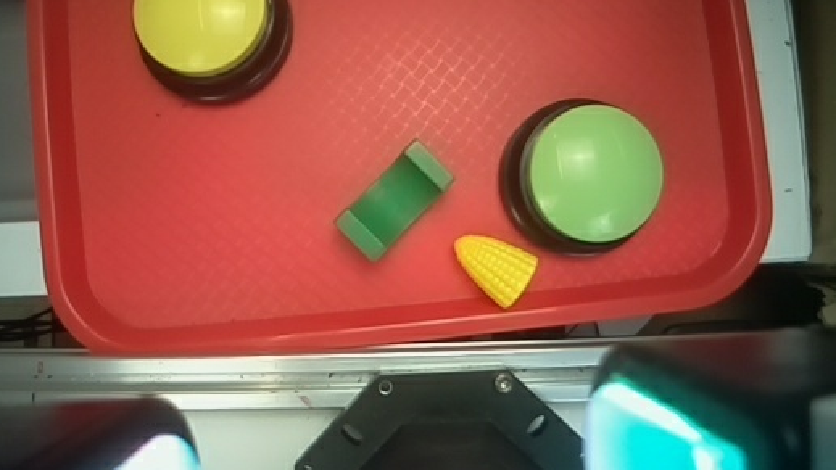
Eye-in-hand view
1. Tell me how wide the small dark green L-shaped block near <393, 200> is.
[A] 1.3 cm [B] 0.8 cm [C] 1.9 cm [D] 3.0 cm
D
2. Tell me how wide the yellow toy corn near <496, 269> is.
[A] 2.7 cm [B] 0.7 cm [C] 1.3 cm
A
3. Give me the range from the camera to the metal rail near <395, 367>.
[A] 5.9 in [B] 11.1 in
B
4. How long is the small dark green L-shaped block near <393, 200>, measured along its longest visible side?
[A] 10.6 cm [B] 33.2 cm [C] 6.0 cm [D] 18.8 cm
C
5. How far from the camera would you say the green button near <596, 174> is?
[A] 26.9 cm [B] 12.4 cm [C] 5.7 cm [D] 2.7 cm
A
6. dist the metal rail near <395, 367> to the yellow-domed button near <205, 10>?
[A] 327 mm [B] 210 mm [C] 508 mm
B
